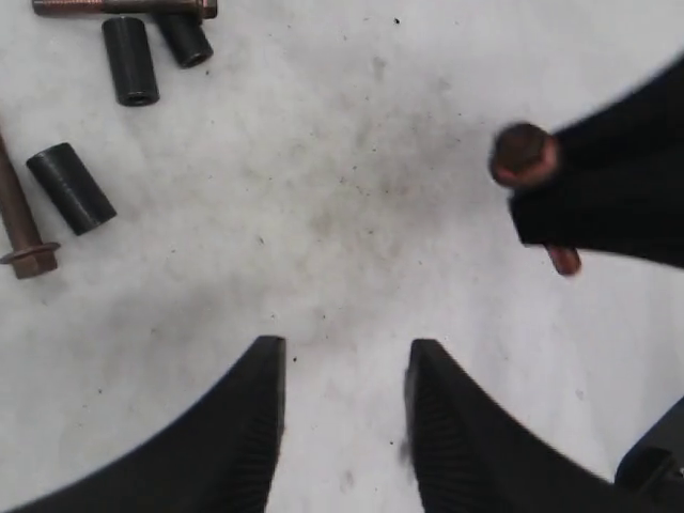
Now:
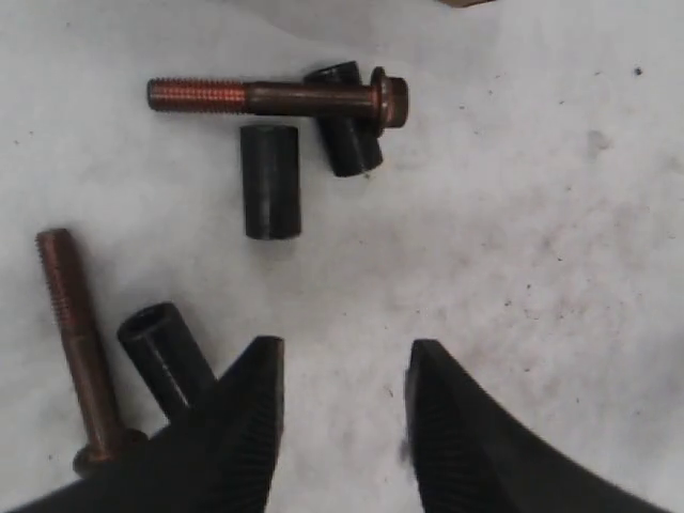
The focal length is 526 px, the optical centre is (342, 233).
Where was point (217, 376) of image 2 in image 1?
[113, 216]
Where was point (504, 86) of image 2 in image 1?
[298, 23]
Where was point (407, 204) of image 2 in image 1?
[243, 98]
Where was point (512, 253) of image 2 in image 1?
[336, 142]
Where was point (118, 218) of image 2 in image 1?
[17, 87]
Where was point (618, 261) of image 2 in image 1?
[422, 154]
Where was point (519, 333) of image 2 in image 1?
[358, 204]
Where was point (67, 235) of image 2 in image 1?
out of view
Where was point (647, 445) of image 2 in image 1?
[494, 307]
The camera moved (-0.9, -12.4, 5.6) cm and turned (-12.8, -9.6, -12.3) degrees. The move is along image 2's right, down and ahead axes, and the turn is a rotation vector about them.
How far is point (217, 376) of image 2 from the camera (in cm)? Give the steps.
Same point in image 1: (113, 216)
Lens distortion: small
Corrected for the turn = (113, 216) rotated by (12.8, 9.6, 12.3) degrees = (225, 61)
Parallax in y = 61 − 376 = -315 px
Pixels from centre = 61 − 233 = -172 px
Depth = (focal length × move down − pixels from centre × move ahead) ÷ parallax = (526 × (-12.4) − (-172) × 5.6) ÷ (-315) = (-6522.4 − (-963.2)) ÷ (-315) = -5559.2 ÷ (-315) = 17.6 cm
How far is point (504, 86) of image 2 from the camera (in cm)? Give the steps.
Same point in image 1: (298, 23)
Lens distortion: small
Corrected for the turn = (298, 23) rotated by (12.8, 9.6, 12.3) degrees = (452, -126)
Parallax in y = -126 − 86 = -212 px
Pixels from centre = -126 − 233 = -359 px
Depth = (focal length × move down − pixels from centre × move ahead) ÷ parallax = (526 × (-12.4) − (-359) × 5.6) ÷ (-212) = (-6522.4 − (-2010.4)) ÷ (-212) = -4512 ÷ (-212) = 21.3 cm
